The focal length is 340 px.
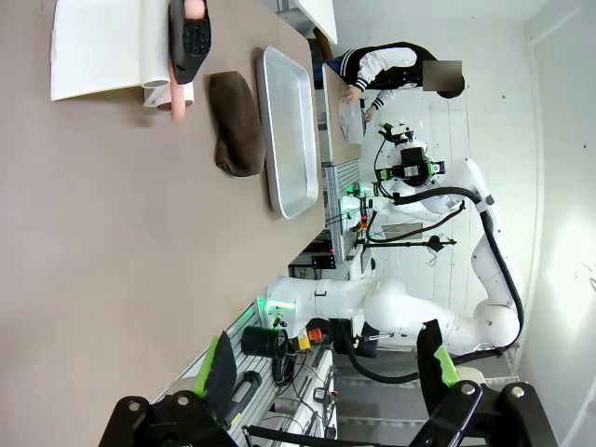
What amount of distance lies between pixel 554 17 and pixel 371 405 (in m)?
4.12

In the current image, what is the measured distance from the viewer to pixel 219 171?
19.56 inches

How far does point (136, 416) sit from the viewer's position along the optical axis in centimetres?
8.5

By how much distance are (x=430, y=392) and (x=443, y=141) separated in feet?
11.94

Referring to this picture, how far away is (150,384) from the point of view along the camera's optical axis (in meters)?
0.34

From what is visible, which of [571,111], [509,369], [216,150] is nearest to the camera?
[216,150]

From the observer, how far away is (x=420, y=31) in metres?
2.98

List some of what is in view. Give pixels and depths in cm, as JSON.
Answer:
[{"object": "tray", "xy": [287, 130], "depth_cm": 77.0}, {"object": "table", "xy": [94, 242], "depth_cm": 28.2}]

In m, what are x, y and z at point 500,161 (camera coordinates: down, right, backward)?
(-0.713, 2.154, -3.107)

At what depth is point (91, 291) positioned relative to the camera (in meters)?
0.28

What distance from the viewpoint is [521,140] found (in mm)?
2946

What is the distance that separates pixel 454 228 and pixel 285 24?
3.23 meters

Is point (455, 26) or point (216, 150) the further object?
point (455, 26)

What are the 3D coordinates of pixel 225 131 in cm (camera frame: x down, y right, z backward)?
(-14.6, -10.8, -48.8)

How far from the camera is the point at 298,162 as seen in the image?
84.3 cm

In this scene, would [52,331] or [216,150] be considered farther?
[216,150]

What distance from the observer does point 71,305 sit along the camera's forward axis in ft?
0.82

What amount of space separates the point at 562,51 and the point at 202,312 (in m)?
3.27
